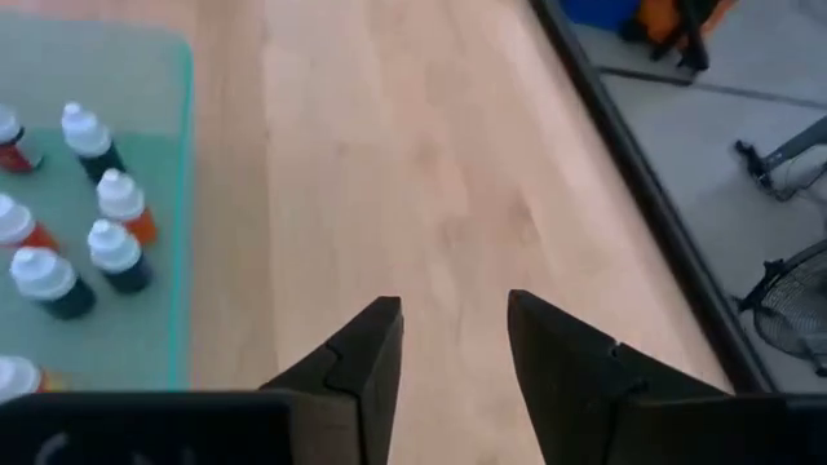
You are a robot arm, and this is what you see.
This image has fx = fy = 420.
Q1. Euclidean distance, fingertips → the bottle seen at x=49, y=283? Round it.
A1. Roughly 7 inches.

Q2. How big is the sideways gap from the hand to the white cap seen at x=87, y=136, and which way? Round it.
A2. It comes to 7 inches left.

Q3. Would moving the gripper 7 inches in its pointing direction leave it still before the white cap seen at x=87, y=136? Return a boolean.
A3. False

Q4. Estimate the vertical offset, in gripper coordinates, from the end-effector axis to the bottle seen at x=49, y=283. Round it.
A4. It's 1 inch down in the gripper's frame.

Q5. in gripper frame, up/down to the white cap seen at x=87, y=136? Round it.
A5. 1 inch up relative to the gripper axis.

